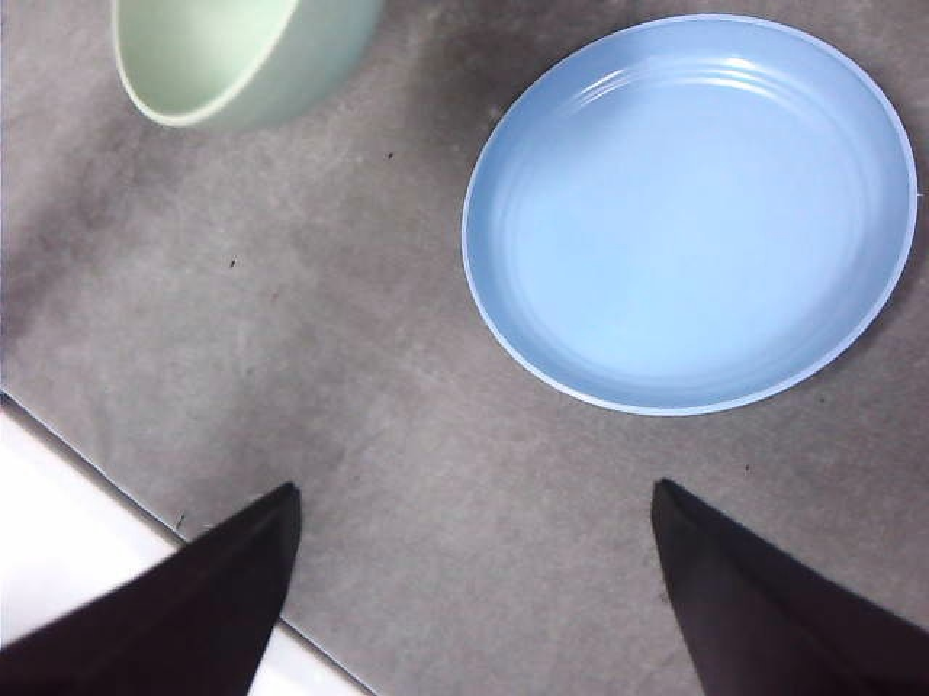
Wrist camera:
The side-to-side move that centers the gripper on the plate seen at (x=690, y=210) is 4in right.
To land the fingertips on the bowl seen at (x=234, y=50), translate the gripper 4in left, 4in up and 9in forward.
The gripper's remaining advance to be level with the plate is 9in.
